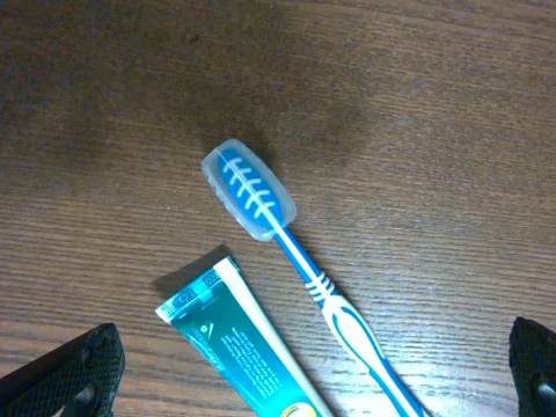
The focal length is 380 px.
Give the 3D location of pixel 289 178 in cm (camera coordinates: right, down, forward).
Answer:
(0.5, -1.2, 15.0)

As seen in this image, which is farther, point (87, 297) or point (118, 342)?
point (87, 297)

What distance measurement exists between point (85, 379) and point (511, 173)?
0.539 feet

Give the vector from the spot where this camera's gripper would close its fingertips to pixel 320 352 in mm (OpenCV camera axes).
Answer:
(12, 28, 66)

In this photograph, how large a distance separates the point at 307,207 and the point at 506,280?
95 millimetres

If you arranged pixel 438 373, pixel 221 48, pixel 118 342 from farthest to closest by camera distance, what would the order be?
pixel 438 373 → pixel 221 48 → pixel 118 342

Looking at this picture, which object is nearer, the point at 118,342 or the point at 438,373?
the point at 118,342

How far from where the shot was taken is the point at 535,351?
2.91 inches

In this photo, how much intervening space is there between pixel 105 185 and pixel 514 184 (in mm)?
167

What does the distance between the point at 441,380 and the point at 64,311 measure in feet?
0.537

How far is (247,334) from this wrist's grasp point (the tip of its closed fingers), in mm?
57

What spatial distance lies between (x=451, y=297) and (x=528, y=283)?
0.120ft

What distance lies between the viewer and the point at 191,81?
14.4 centimetres

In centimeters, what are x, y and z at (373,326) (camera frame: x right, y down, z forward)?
(4.1, 5.1, 16.0)

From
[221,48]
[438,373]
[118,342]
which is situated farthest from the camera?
[438,373]

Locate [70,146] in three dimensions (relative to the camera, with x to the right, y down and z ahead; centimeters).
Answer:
(-7.8, -2.3, 14.6)

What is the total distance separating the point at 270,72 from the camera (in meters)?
0.145

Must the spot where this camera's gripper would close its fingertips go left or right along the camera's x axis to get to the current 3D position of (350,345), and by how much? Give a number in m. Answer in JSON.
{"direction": "right", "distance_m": 0.023}

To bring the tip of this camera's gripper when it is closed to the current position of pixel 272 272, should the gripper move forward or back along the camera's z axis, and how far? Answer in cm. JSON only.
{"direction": "forward", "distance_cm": 6.0}

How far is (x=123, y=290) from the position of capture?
0.154 metres

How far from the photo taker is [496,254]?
0.516 ft

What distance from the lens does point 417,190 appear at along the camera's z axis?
15.2 centimetres

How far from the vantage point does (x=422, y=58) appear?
0.145 meters

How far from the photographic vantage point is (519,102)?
5.86 inches

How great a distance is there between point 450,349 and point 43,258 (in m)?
0.174

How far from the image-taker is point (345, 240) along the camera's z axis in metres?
0.154

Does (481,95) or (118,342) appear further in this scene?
(481,95)
